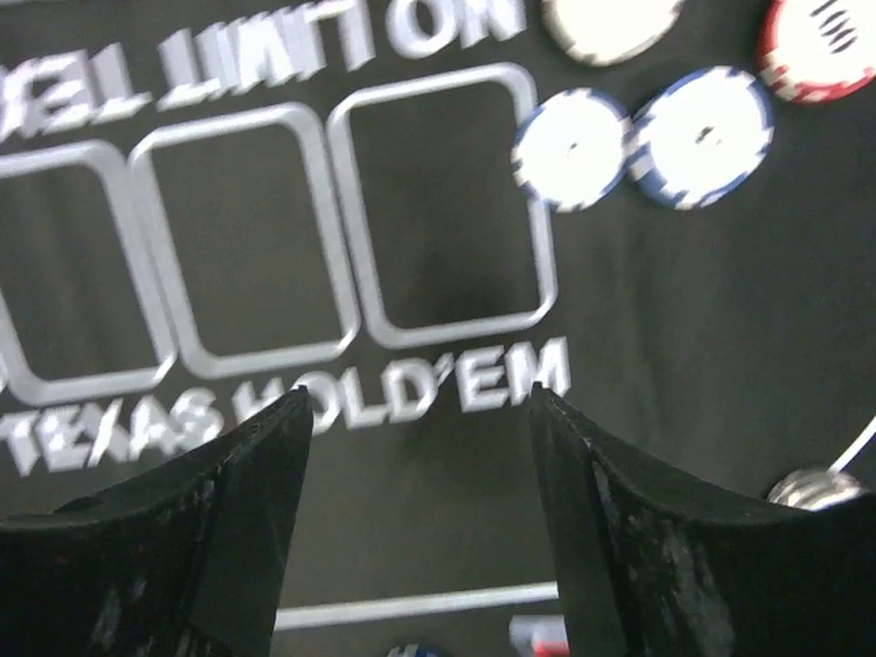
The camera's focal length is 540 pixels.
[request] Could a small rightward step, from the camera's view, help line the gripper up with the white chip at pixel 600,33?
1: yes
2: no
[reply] 1
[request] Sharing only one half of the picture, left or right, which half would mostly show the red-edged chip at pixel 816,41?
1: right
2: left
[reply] 1
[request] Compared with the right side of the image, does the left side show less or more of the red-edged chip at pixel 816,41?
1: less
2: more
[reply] 1
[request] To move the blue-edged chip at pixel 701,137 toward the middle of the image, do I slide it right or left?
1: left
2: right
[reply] 1
